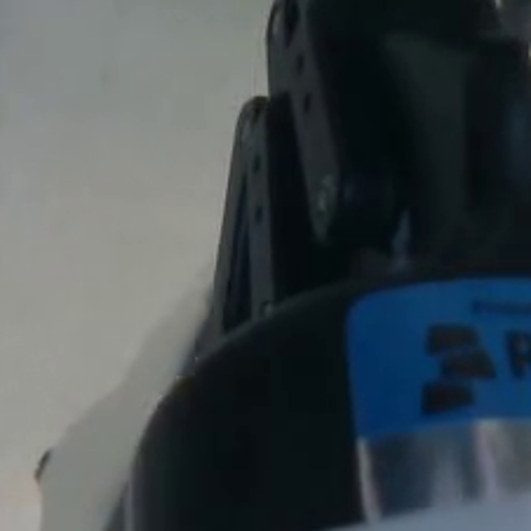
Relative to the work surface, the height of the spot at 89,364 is 0.0 cm.
